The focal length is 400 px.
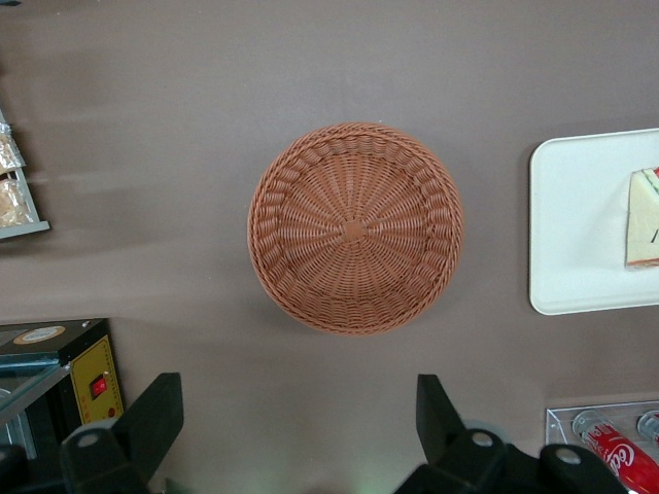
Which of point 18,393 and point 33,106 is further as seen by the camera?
point 33,106

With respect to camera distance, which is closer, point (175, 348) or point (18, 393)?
point (18, 393)

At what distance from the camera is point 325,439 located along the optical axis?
2.202 feet

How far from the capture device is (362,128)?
20.01 inches

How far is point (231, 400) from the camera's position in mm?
656

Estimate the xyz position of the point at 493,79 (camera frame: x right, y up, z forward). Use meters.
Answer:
(0.224, 0.240, 0.552)

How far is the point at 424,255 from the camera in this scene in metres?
0.58

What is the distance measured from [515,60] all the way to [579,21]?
94mm

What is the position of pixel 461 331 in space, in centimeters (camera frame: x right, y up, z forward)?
(20.5, -12.6, 63.0)

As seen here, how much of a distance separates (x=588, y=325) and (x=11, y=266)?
0.90 metres

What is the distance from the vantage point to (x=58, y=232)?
595mm

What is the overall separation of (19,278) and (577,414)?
36.10 inches

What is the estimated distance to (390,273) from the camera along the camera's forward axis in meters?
0.60

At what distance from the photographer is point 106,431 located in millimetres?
112

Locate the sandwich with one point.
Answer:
[644, 220]

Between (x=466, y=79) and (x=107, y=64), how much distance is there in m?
0.50

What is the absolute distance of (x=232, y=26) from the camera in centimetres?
53.7

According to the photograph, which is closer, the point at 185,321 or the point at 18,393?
the point at 18,393
